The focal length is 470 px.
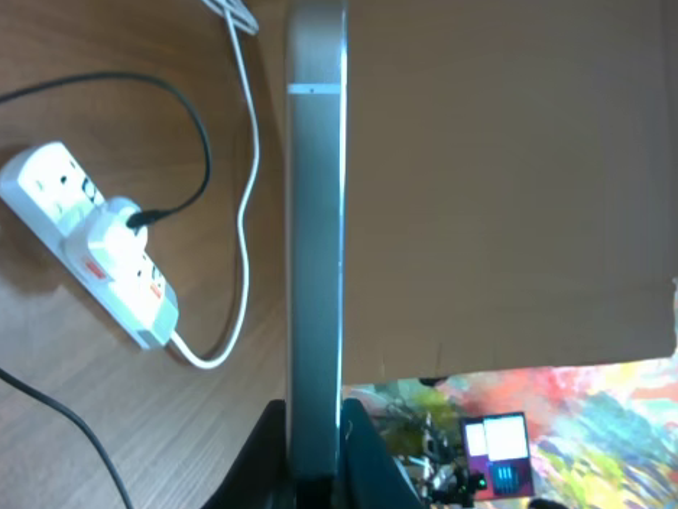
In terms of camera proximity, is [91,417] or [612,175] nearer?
[91,417]

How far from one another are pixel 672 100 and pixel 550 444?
220.7 cm

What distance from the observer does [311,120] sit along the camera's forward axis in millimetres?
62

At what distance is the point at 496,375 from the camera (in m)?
2.47

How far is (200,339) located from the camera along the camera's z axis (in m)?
0.54

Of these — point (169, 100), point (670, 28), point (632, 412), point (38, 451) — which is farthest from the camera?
point (632, 412)

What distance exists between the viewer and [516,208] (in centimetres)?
84.3

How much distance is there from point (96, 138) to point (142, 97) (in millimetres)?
100

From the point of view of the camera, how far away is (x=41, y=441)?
327 mm

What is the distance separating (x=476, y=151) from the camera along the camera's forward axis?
828mm

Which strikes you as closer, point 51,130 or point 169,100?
point 51,130

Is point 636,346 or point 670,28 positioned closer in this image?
point 670,28

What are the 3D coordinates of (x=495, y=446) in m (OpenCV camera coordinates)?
(0.805, 0.991, 2.445)

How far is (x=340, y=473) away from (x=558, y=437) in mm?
2819

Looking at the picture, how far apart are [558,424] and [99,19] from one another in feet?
8.80

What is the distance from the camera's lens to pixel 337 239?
0.07 m

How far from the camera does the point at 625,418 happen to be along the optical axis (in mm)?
2400

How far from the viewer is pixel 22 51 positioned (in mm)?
359

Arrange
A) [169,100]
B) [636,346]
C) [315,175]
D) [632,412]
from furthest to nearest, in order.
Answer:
[632,412] > [636,346] > [169,100] > [315,175]

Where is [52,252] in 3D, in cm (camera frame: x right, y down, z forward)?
(-22.6, -0.2, 35.8)

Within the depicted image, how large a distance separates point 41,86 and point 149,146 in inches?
5.42

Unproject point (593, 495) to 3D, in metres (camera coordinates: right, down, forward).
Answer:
(1.338, 1.268, 2.500)

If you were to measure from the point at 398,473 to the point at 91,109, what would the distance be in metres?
0.46
